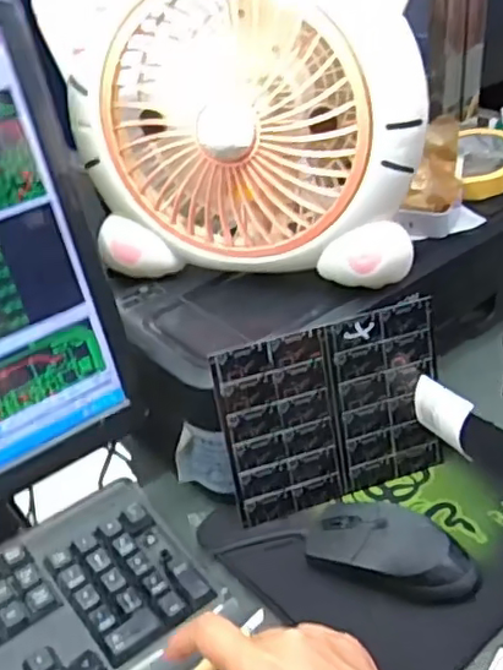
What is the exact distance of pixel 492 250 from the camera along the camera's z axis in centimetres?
64.1

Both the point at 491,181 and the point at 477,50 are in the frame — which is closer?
the point at 491,181

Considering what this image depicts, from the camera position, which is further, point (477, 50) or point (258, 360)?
point (477, 50)

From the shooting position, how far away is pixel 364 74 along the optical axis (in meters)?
0.481

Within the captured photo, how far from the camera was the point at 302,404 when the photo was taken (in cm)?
52.0

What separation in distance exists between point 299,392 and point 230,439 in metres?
0.059

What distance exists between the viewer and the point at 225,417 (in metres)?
0.509

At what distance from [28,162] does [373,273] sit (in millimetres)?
253

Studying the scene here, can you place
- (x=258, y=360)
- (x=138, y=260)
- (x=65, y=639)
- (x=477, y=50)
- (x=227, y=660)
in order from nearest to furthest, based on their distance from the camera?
(x=227, y=660), (x=65, y=639), (x=258, y=360), (x=138, y=260), (x=477, y=50)

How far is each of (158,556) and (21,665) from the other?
10.5 centimetres

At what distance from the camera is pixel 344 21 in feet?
1.545

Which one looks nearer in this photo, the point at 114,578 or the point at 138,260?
the point at 114,578

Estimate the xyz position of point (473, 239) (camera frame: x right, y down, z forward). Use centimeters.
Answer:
(19.4, -8.3, 62.9)

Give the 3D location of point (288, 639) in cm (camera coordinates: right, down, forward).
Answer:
(1.9, 15.8, 37.2)

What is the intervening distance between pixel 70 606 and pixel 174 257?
10.60 inches

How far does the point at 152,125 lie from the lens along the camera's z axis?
0.542 metres

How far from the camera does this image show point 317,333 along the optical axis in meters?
0.503

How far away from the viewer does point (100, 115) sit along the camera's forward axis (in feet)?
1.773

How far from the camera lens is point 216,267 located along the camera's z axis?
0.589 meters

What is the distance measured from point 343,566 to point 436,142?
37.9 cm

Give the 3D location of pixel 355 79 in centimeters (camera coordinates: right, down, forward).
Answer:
(6.9, -16.8, 47.9)

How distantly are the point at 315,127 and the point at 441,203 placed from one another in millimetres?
164

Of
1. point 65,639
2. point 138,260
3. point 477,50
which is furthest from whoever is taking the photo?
point 477,50
